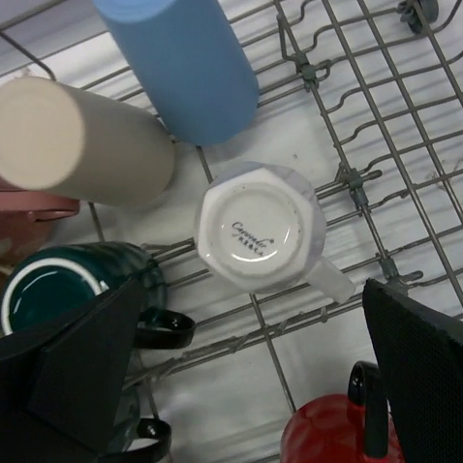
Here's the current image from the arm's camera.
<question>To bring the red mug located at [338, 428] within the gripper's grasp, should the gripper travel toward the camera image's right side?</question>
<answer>yes</answer>
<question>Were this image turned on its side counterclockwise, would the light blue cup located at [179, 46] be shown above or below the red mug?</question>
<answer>below</answer>
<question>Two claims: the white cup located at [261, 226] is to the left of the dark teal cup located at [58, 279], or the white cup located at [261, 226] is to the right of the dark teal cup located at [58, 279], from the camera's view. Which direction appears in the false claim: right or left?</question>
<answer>left</answer>
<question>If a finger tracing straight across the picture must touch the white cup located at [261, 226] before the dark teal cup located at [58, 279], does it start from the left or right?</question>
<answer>right</answer>
